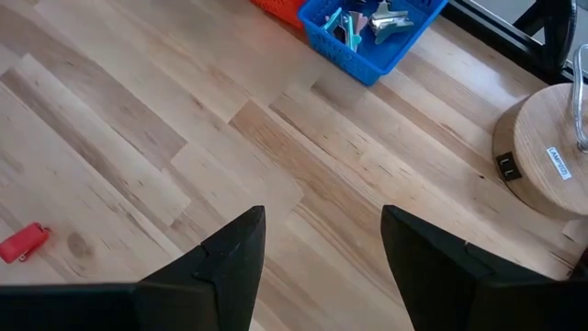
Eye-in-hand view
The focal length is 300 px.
Right now, the small label is 0.304 m from the gripper tips.
The side offset from the fingertips to the blue basket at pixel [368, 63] works out to 0.057 m right.
To bring the jaws onto the blue basket vertically in the wrist view, the gripper should travel 0.046 m up.
The forward offset of the blue basket from the gripper's fingertips along the approach axis is 0.211 m.
